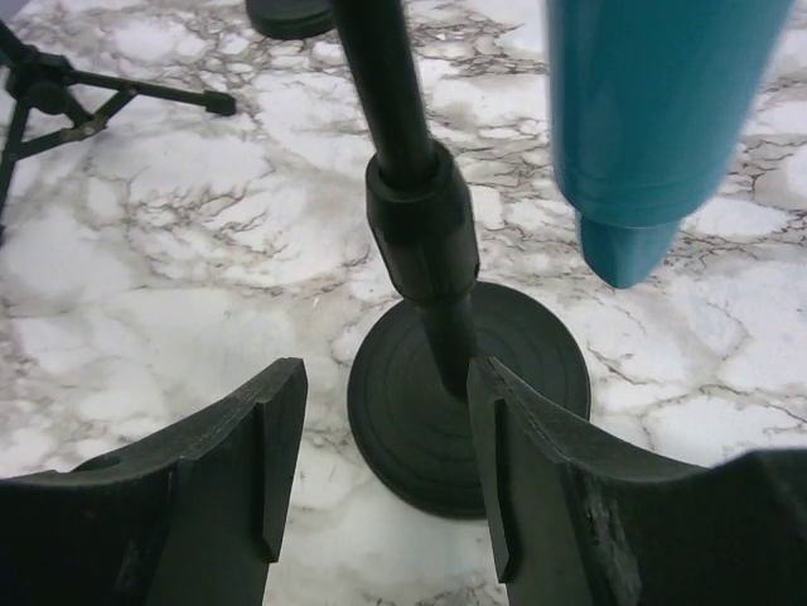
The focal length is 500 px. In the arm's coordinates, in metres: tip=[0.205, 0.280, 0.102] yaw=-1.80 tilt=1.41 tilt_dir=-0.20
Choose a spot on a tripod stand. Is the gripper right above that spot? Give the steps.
Tripod stand: pixel (40, 81)
Spot straight below the gripper: (429, 440)
Offset right in the picture ≈ -0.236 m
Offset up in the picture ≈ 0.227 m
Picture right, in the arm's axes = (cos(yaw), sin(yaw)) = (cos(-1.80), sin(-1.80)) = (-0.227, -0.974)
Picture up, in the arm's axes = (-sin(yaw), cos(yaw)) = (0.974, -0.227)
Move = offset right · picture right + offset up · picture up = -0.236 · (-0.227, -0.974) + 0.227 · (0.974, -0.227) = (0.275, 0.178) m
New position = tip + move = (0.205, 0.280) + (0.275, 0.178) = (0.480, 0.458) m
Length of the move = √(0.275² + 0.178²) = 0.328 m
Lined up (within 0.02 m)? 0.328 ≥ 0.02, so no
